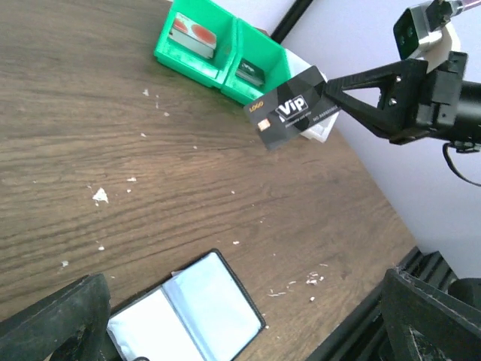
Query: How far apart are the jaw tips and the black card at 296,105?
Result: ~232 millimeters.
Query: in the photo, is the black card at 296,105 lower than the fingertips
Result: No.
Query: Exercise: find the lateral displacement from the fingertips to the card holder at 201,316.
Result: Left by 43 millimeters.
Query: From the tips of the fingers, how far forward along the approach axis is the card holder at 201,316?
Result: ~135 millimeters.
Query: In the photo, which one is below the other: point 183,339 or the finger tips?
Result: Point 183,339.
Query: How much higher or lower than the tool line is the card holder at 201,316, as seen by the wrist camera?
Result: Down by 169 millimeters.
